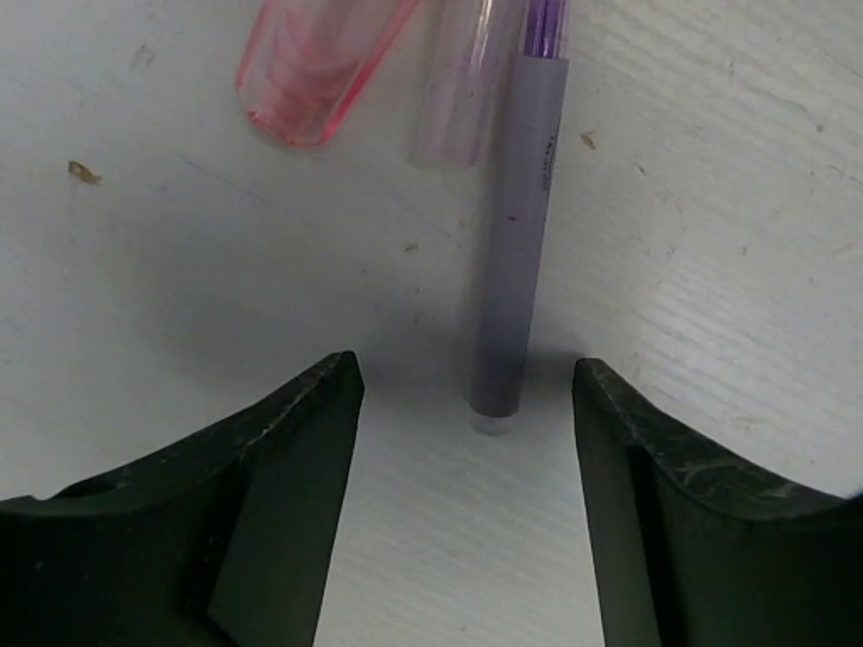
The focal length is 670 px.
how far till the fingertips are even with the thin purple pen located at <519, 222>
approximately 13 mm
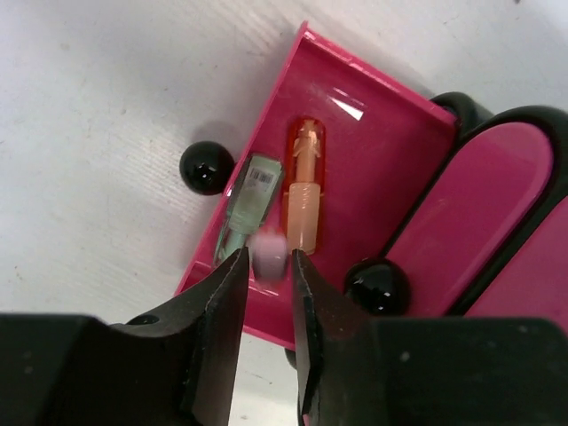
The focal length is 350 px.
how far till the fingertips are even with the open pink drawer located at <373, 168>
approximately 83 mm
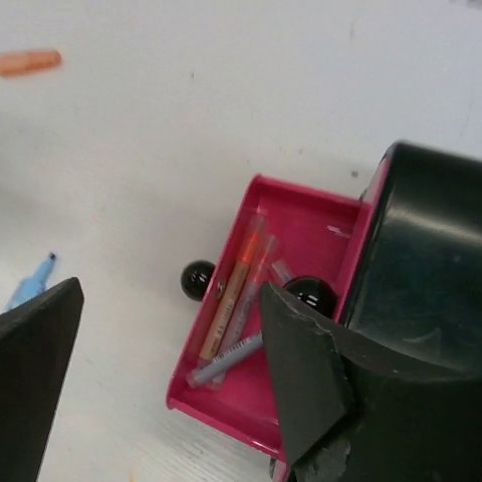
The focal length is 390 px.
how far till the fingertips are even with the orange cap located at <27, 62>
approximately 392 mm
